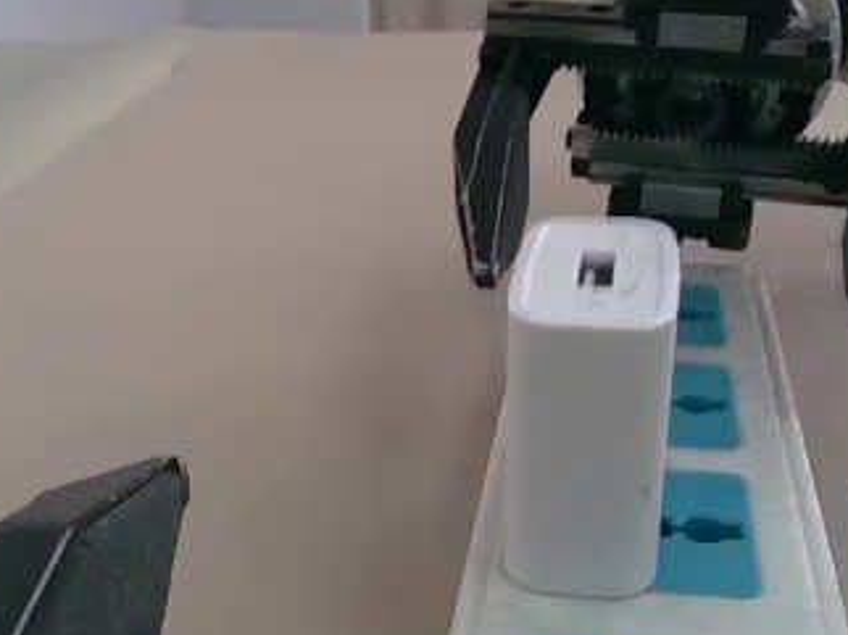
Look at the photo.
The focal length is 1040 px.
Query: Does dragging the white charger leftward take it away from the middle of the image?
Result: no
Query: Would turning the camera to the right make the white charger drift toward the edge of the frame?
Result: no
